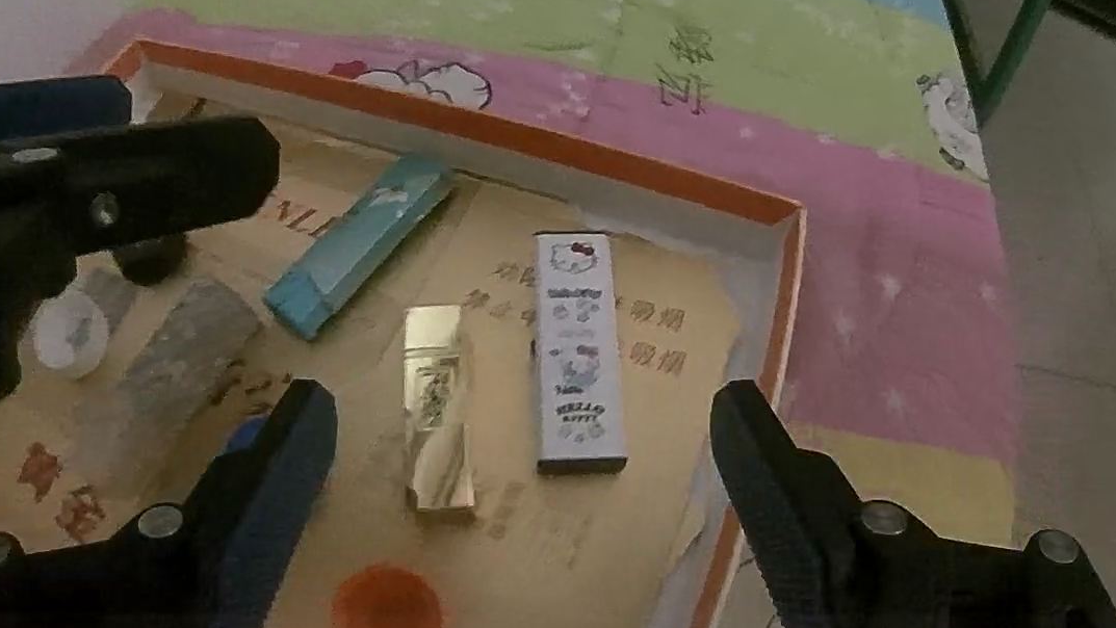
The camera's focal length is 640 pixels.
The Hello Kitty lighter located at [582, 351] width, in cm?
About 2.5 cm across.
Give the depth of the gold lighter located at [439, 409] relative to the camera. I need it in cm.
The gold lighter located at [439, 409] sits about 16.6 cm away.
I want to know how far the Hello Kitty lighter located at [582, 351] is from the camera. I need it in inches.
The camera is 7.2 in from the Hello Kitty lighter located at [582, 351].
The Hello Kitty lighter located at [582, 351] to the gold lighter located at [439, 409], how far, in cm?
approx 4.5 cm
